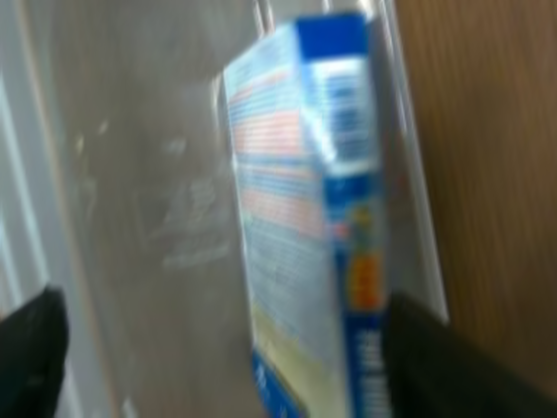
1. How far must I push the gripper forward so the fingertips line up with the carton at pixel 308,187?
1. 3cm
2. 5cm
2.
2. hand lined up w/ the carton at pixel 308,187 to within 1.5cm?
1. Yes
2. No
2.
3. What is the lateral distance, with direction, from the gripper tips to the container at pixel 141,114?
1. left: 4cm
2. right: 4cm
1.
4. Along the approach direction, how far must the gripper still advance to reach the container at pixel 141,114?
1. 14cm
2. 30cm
1.
